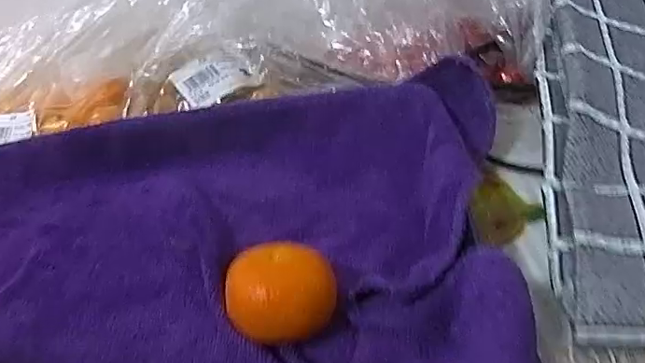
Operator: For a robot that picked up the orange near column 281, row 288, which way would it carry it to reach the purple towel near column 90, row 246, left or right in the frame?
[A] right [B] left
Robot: B
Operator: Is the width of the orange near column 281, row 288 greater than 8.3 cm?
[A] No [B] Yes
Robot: A
